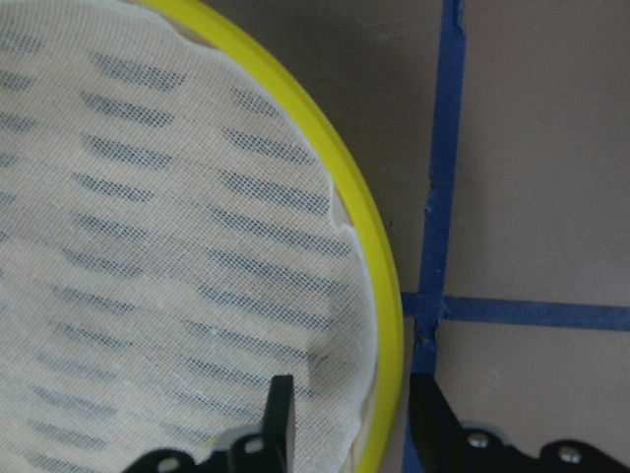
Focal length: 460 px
### Is the surface at column 423, row 375 nearer than 30 centimeters to the camera or not? Return JSON.
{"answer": true}

### From this vantage point, how far off is the surface at column 535, row 134, in centimeters? Return JSON.
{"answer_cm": 17.4}

### Work out how far the surface at column 423, row 375 is from the surface at column 457, row 205. (Unit: centimeters) Return JSON.
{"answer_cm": 6.7}

### Report the point-to-point distance between the surface at column 76, row 121 and the surface at column 263, row 309. (Unit: centimeters) Return JSON.
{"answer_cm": 9.1}

### Taking depth into account, what's the distance between the surface at column 98, row 127 and the surface at column 406, row 21, in centimeters? Return JSON.
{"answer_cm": 11.7}

### So how far away from us is the surface at column 76, row 121 in this picture, in centimeters? Return JSON.
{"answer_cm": 15.6}

